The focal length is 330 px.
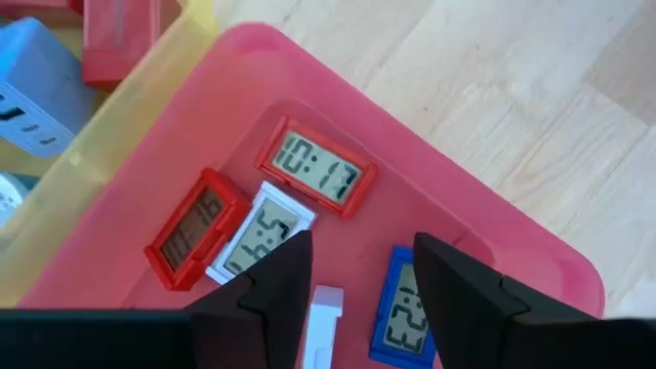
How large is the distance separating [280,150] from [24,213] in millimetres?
119

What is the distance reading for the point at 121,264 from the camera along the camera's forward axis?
18.3 centimetres

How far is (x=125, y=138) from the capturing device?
0.162m

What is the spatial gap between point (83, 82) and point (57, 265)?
106mm

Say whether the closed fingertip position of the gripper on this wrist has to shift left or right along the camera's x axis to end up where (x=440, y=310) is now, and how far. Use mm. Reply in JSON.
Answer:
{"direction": "right", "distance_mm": 18}

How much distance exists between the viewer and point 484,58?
19.4cm

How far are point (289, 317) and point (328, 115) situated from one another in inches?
5.50

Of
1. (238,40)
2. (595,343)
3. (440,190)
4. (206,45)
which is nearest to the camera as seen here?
(595,343)

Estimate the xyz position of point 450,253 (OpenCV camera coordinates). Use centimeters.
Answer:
(3.1, 1.7, 8.7)

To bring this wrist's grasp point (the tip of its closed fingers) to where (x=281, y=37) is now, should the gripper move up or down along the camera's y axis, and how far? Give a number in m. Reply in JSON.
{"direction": "up", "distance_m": 0.080}

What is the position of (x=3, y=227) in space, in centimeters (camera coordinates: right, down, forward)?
(-13.9, 1.6, 13.9)

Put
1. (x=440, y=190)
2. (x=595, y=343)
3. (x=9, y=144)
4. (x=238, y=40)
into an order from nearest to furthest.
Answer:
(x=595, y=343)
(x=238, y=40)
(x=440, y=190)
(x=9, y=144)

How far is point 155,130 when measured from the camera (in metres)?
0.136

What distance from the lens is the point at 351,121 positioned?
0.186 meters

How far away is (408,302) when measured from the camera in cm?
17.9

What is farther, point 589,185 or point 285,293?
point 589,185

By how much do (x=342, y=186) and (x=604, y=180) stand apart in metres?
0.150

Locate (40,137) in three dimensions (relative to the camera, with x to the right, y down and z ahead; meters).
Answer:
(-0.150, -0.026, 0.170)

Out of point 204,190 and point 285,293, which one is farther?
point 204,190

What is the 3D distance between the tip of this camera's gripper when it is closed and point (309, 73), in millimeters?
84

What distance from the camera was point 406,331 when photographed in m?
0.178

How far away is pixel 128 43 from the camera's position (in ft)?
0.595

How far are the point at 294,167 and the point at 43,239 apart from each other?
131 millimetres

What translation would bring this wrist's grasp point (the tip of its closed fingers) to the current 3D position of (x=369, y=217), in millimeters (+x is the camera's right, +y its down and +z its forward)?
(13, -2, 85)

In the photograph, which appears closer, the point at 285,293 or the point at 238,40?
the point at 285,293

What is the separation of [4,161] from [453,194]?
0.278 meters

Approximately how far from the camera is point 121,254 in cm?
17.6
